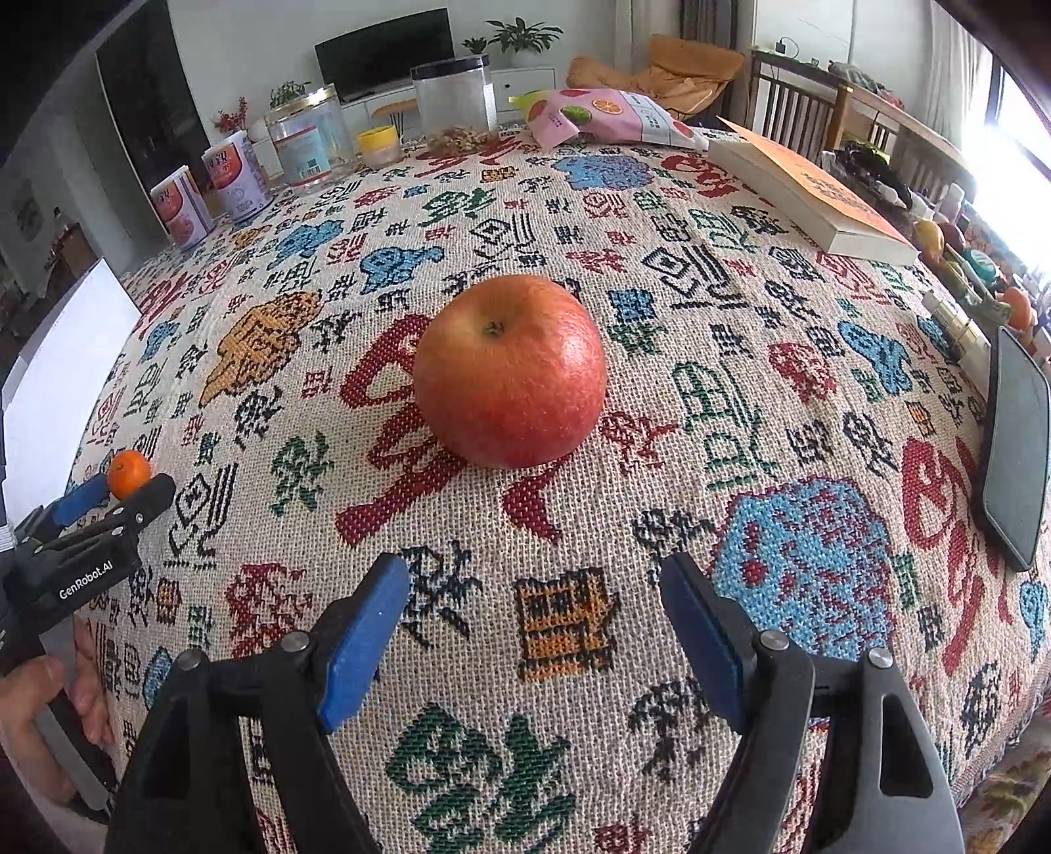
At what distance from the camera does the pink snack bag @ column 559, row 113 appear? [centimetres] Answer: 29.3
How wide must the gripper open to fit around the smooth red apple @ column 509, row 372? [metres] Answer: 0.061
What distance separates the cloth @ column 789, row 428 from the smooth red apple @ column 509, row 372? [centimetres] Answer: 12.6
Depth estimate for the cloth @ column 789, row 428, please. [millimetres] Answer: 151
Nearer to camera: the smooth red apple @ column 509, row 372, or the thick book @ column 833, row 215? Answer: smooth red apple
